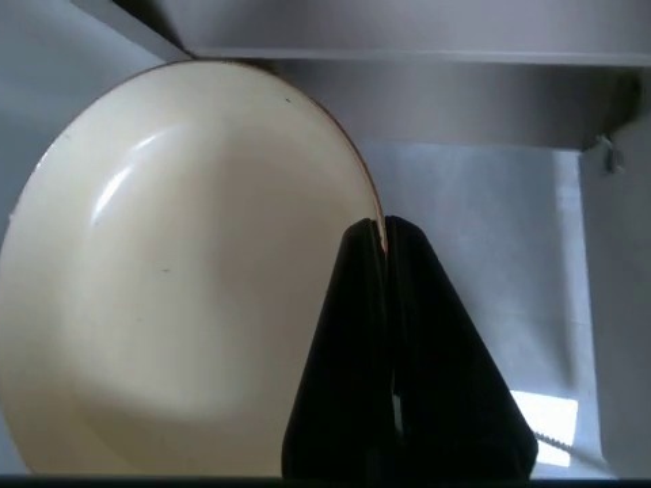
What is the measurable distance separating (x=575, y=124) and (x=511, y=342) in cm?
34.4

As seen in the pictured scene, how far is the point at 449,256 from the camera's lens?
707mm

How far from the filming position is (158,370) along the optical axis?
17.7 cm

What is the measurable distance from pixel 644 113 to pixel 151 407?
451mm

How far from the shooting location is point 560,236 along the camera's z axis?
65.0 centimetres

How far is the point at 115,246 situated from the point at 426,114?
1.641 ft

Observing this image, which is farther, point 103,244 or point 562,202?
point 562,202

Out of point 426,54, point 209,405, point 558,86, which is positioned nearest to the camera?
point 209,405

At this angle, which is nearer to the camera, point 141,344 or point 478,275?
point 141,344

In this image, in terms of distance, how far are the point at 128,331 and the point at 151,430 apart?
39 mm

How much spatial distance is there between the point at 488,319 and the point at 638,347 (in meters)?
0.31

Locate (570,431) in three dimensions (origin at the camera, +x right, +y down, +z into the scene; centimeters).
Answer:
(39.2, 30.1, 68.5)

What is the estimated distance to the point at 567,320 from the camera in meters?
0.66

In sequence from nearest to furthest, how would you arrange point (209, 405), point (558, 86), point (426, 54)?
point (209, 405) → point (426, 54) → point (558, 86)

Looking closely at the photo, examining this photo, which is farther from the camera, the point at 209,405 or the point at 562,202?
the point at 562,202

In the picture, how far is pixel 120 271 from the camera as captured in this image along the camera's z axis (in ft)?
0.60

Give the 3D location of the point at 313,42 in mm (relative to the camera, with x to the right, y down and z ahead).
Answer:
(-9, -163, 358)

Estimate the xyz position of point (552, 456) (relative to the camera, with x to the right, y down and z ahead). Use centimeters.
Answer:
(36.9, 34.4, 69.6)

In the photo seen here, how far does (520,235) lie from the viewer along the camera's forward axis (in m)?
0.67

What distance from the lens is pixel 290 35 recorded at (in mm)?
364

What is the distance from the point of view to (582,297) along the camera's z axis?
2.139 ft

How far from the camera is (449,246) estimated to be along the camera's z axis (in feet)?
2.32

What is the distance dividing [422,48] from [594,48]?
0.388ft
